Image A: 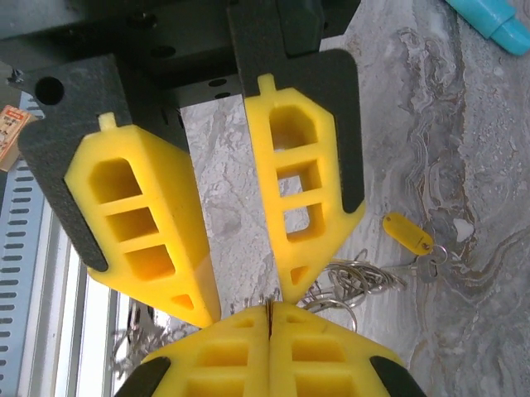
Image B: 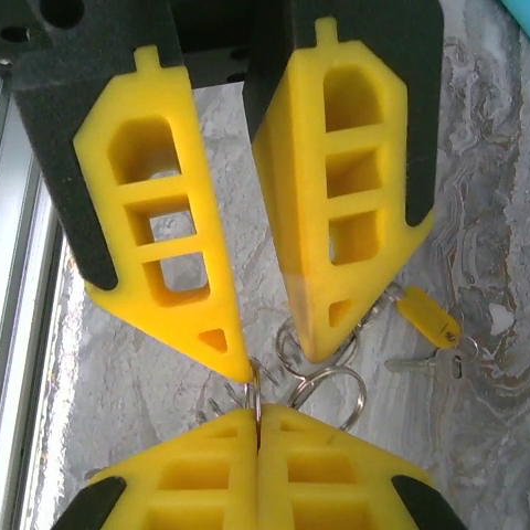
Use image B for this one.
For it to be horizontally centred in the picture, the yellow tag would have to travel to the left.
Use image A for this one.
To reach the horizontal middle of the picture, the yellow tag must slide left.
